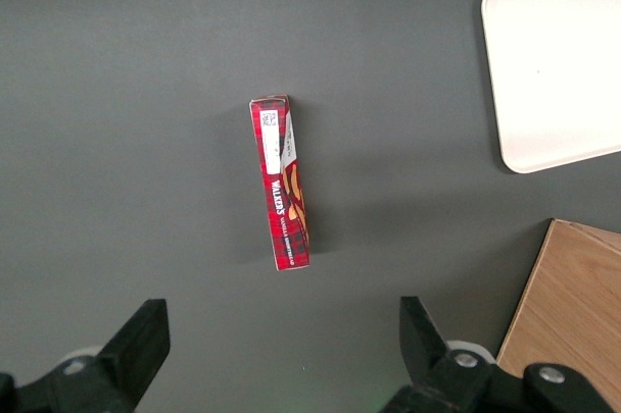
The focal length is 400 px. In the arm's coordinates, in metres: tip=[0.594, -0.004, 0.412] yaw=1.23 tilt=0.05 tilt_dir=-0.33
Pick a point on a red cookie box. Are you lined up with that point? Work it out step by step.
Red cookie box: pixel (284, 185)
Spot straight below the gripper: (299, 148)
Gap right in the picture: about -0.018 m
Gap up in the picture: about -0.030 m
Picture right, in the arm's axes = (cos(yaw), sin(yaw)) = (cos(1.23), sin(1.23)) = (0.334, 0.942)
Picture up, in the arm's axes = (-sin(yaw), cos(yaw)) = (-0.942, 0.334)
Move = gap right * picture right + gap up * picture up = -0.018 * (0.334, 0.942) + (-0.030) * (-0.942, 0.334) = (0.022, -0.027) m
New position = tip + move = (0.594, -0.004) + (0.022, -0.027) = (0.616, -0.031) m
Length of the move = sqrt(0.022^2 + (-0.027)^2) = 0.035 m
Lined up (within 0.02 m)? 0.035 >= 0.02, so no
